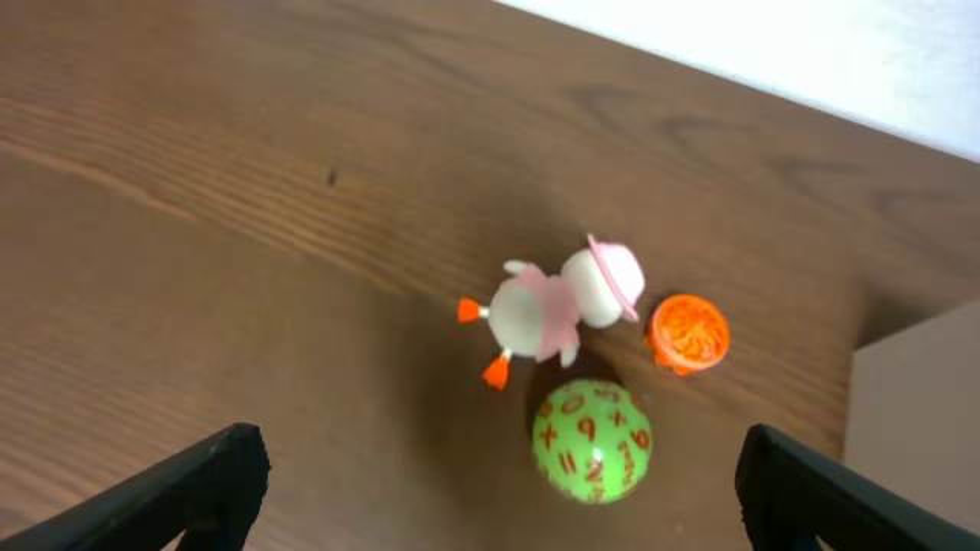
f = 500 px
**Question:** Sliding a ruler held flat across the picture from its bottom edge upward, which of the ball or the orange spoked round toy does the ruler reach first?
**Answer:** The ball.

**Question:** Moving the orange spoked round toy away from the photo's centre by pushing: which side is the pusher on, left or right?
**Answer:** Left.

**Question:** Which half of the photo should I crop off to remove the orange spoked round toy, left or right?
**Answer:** Right.

